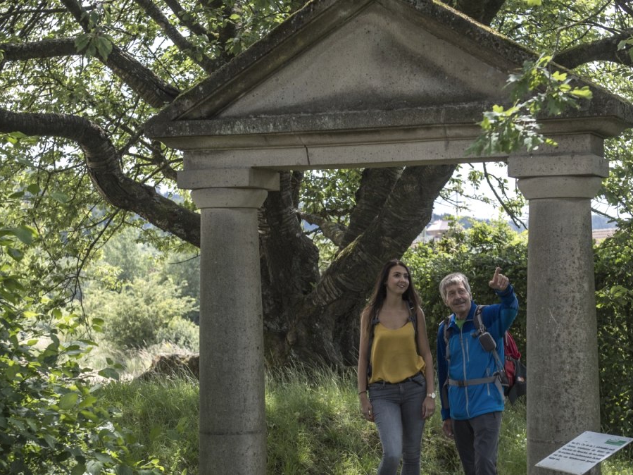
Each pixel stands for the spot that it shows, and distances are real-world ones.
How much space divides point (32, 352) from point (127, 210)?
515 cm

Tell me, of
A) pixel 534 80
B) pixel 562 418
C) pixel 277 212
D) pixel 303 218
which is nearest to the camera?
pixel 534 80

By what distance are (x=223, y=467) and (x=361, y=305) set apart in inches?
180

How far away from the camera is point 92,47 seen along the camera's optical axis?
7193mm

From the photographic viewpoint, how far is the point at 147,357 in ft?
56.0

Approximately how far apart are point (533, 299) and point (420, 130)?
1076 millimetres

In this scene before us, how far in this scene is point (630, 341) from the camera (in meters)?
8.64

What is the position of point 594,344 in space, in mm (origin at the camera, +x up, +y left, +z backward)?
(-569, -1473, -5451)

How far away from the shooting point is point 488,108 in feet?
17.4

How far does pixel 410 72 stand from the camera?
5560mm

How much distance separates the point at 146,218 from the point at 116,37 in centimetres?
194

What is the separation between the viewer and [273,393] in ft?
28.0

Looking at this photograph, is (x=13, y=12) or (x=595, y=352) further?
(x=13, y=12)

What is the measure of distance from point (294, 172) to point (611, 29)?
389 centimetres

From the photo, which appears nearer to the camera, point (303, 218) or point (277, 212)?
point (277, 212)

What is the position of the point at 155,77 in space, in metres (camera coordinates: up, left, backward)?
(1.45, 1.46, -9.28)

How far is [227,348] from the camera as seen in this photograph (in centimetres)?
596

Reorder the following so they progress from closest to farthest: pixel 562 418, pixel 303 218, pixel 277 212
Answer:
pixel 562 418
pixel 277 212
pixel 303 218

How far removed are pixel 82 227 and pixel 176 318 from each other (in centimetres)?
1579

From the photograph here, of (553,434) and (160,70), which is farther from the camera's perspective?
(160,70)

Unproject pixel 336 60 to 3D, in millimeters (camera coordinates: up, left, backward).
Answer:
(978, -113, -5693)

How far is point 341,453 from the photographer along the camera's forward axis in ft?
24.9

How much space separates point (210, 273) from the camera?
6.00 m
